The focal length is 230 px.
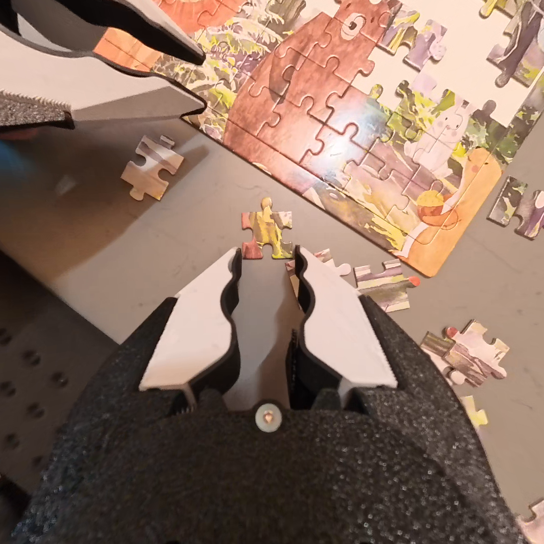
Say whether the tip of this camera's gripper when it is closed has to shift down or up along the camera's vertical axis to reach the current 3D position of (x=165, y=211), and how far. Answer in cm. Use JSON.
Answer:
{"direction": "up", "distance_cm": 2.6}

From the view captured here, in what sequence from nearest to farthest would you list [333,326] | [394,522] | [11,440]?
[394,522] < [333,326] < [11,440]

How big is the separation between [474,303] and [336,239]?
102mm

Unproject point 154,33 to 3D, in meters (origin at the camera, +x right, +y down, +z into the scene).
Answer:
(-0.055, -0.111, 0.106)

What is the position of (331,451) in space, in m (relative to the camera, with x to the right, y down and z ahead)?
(0.012, 0.036, 0.046)

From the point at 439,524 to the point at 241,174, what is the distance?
16.7 cm

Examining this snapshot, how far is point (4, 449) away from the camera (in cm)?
13.7

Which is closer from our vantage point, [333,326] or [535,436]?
[333,326]

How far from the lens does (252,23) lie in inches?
6.04

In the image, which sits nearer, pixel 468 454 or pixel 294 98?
pixel 468 454

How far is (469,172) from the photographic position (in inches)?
6.02

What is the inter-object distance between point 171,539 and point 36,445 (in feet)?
0.564

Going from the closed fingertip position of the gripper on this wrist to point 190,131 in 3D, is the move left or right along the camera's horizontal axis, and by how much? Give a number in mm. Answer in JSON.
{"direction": "left", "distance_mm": 55}

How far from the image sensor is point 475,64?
15.2 cm

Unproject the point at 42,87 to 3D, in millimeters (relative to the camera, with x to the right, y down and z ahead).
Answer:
(-87, -70, 86)

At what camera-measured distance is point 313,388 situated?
0.075m

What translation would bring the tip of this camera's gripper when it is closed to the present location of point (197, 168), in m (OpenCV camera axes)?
(-0.050, -0.056, 0.004)

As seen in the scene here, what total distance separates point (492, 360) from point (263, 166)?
0.660 feet

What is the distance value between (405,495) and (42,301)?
203mm

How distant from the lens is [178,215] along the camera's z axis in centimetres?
15.6

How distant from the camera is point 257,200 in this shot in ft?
0.511

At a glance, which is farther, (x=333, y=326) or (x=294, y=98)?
(x=294, y=98)

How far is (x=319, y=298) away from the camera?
0.304 feet

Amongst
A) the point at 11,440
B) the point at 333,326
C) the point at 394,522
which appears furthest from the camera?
the point at 11,440

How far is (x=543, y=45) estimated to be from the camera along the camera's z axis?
151 mm

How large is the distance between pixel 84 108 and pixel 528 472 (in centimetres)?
32.7

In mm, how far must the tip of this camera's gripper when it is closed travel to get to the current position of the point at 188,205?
64
